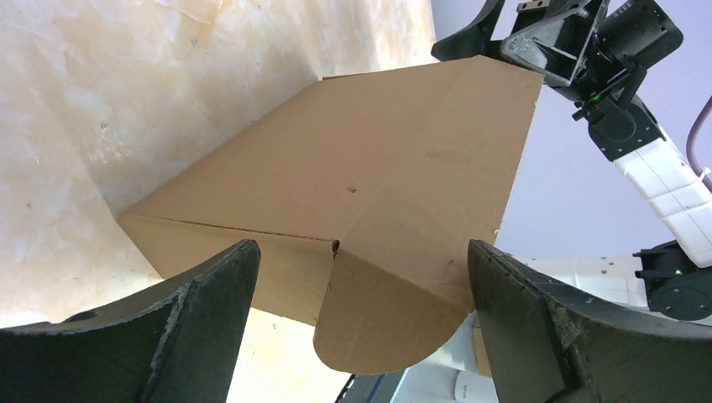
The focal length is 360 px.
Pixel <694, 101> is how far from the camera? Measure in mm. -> approx. 631 millimetres
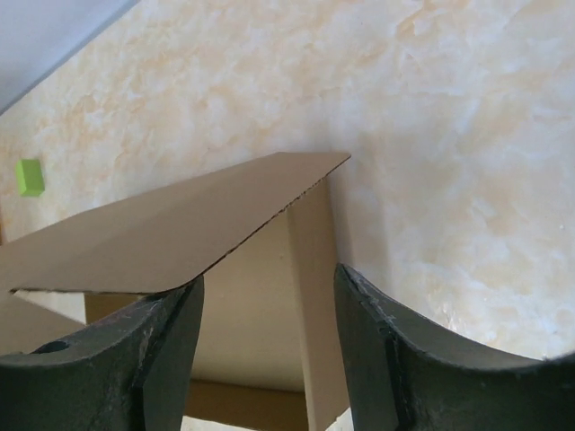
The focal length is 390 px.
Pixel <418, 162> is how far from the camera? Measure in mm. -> approx. 275 millimetres
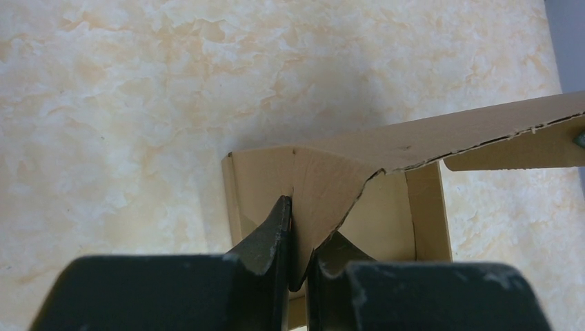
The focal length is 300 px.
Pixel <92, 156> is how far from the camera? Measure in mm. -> approx. 303 millimetres
